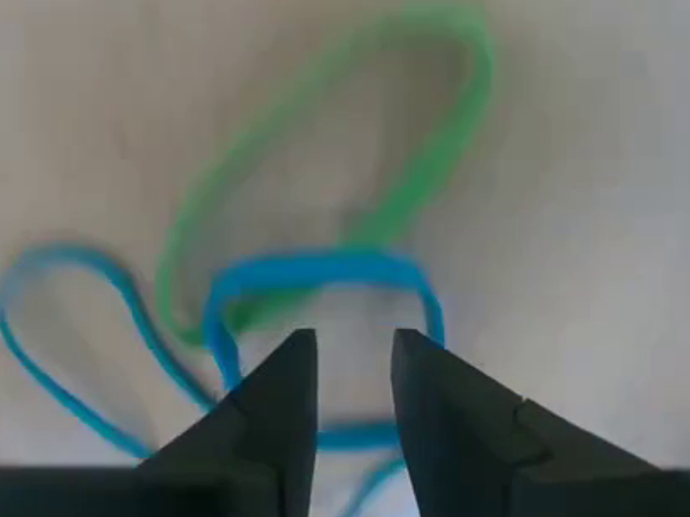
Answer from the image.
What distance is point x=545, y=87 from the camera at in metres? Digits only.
0.086
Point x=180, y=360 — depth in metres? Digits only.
0.111
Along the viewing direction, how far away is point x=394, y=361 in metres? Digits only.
0.106
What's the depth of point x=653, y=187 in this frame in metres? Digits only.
0.096
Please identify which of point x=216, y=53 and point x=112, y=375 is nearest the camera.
point x=216, y=53
